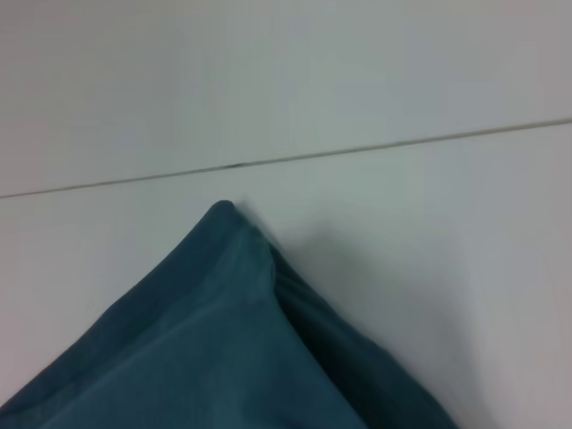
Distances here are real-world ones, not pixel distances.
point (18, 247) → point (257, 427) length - 25.0 centimetres.
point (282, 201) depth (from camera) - 41.0 centimetres.
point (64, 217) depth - 47.6 centimetres.
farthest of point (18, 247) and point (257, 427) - Point (18, 247).
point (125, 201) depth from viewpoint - 46.0 centimetres.
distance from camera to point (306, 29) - 46.7 centimetres.
